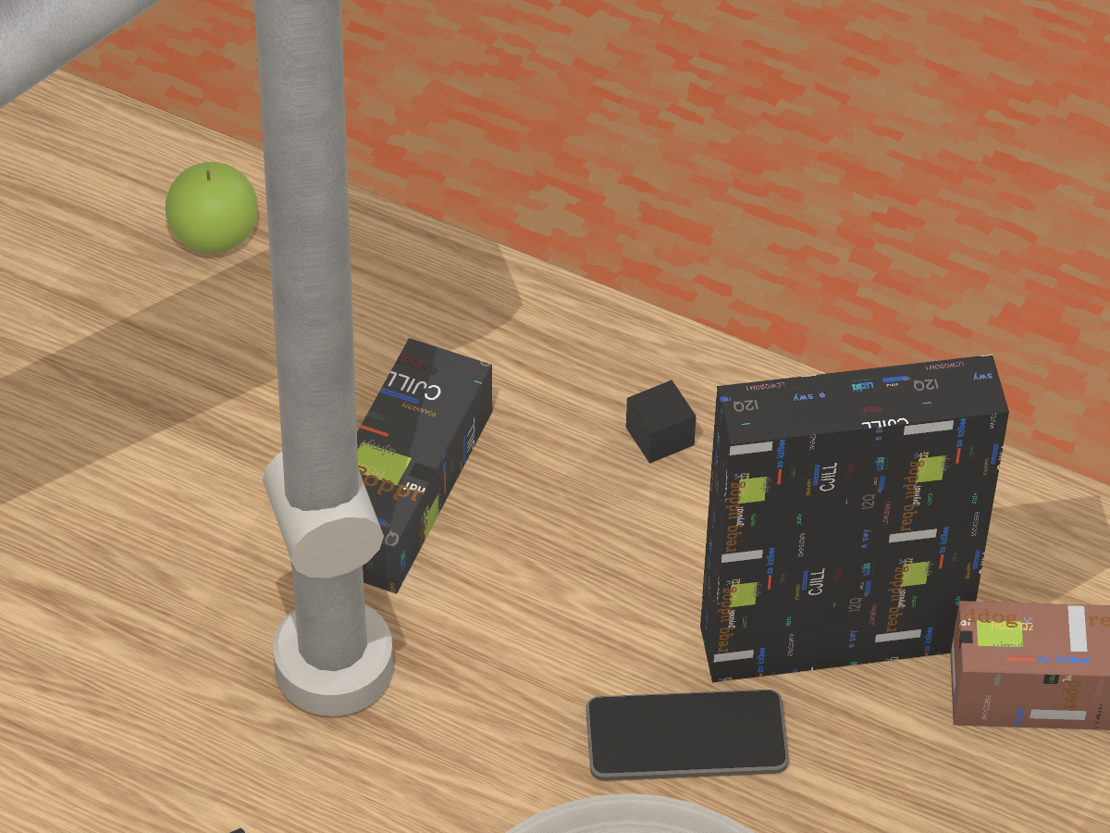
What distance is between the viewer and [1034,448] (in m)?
3.695

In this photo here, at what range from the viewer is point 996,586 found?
2.682 metres

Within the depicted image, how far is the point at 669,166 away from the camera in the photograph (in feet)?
12.881

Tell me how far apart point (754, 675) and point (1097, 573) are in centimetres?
27.4

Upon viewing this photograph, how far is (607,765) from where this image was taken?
8.444 feet

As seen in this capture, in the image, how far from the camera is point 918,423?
241.6cm

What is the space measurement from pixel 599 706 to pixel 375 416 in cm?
28.1

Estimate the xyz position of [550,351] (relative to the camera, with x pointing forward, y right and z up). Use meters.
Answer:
(2.814, -0.003, 0.050)

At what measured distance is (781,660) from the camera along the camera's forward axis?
103.04 inches

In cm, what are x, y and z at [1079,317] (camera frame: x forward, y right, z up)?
(380.2, 54.8, 10.4)

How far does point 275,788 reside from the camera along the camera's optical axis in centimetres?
257.0

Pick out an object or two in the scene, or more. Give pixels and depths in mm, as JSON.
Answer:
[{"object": "block", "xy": [660, 421], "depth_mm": 2724}, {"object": "box", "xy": [848, 515], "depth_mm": 2487}]

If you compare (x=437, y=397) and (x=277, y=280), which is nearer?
(x=277, y=280)

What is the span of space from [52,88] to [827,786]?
900 millimetres

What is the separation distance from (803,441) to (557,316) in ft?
1.519

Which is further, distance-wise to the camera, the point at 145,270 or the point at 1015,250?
the point at 1015,250

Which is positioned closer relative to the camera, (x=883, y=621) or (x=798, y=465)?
(x=798, y=465)

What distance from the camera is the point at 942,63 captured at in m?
4.022
